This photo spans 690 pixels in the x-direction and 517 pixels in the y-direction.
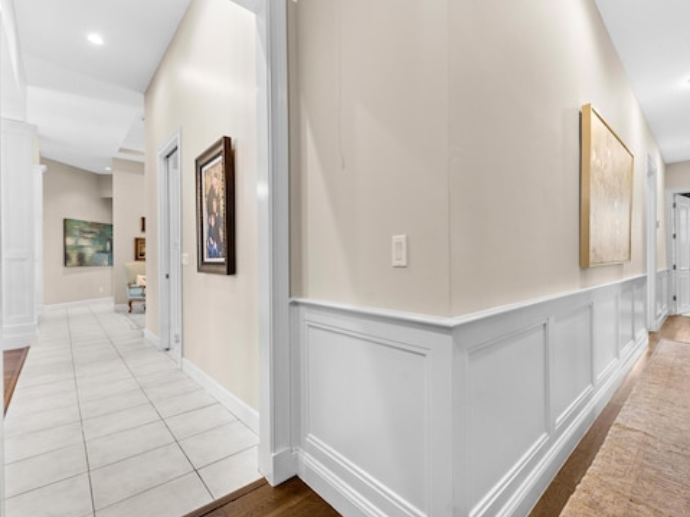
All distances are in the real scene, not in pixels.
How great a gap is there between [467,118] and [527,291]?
0.82 meters

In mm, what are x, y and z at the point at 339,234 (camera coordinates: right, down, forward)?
(-13, -109, 1682)

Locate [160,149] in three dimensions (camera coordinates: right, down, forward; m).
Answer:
(-1.98, -1.21, 4.41)

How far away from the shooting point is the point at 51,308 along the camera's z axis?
8506 millimetres

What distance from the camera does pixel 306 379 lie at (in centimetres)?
190

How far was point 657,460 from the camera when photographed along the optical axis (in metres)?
1.87

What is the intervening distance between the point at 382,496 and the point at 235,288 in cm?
172

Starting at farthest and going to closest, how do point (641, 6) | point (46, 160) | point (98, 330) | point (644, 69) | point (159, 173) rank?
point (46, 160)
point (98, 330)
point (159, 173)
point (644, 69)
point (641, 6)

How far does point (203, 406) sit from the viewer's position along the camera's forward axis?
2.92 meters

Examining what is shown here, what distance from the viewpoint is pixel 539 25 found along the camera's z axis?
174 centimetres

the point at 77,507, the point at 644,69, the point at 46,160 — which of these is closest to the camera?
the point at 77,507

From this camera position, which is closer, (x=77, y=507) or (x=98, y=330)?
(x=77, y=507)

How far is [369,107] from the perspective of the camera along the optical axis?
1.49m

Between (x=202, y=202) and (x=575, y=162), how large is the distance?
108 inches

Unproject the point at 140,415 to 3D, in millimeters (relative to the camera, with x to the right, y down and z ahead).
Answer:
(-1382, 1080, 2819)

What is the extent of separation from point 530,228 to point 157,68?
180 inches

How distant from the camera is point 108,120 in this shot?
20.6 feet

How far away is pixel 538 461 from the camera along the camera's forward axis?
5.44ft

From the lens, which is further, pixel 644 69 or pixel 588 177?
pixel 644 69

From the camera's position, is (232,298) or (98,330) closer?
(232,298)

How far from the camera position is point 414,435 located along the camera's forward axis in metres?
1.35

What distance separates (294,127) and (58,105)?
5.57 m

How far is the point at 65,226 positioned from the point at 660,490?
34.6ft
